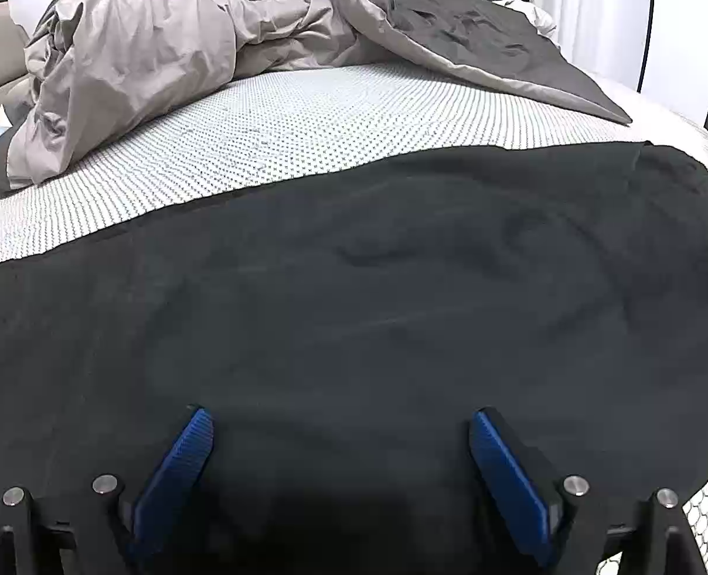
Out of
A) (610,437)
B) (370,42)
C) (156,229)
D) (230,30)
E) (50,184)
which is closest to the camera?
(610,437)

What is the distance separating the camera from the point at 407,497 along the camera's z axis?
0.110 meters

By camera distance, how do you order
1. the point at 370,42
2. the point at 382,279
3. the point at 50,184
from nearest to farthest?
the point at 382,279
the point at 50,184
the point at 370,42

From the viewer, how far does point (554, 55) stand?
70.7cm

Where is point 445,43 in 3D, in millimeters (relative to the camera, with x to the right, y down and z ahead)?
(184, -489, 586)

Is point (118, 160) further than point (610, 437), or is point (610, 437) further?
point (118, 160)

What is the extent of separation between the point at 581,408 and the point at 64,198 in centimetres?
56.1

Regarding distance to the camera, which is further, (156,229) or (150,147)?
(150,147)

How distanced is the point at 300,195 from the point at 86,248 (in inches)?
7.13

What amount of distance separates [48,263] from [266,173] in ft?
0.742

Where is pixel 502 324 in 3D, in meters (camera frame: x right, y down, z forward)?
(0.069, 0.016, 0.159)

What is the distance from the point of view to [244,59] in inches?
26.03

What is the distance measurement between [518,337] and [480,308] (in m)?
0.024

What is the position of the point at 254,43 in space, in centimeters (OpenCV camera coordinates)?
(-20.5, -53.4, 63.4)

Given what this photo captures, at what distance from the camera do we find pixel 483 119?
460 millimetres

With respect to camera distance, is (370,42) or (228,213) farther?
(370,42)

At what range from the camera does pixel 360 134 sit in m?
0.408

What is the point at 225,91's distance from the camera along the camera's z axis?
1.962 ft

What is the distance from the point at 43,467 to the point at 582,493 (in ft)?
0.674

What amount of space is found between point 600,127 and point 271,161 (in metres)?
0.555

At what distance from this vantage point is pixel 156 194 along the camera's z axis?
0.332m

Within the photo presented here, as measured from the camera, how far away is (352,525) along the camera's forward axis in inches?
4.08

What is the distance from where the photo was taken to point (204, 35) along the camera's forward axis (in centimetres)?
48.9
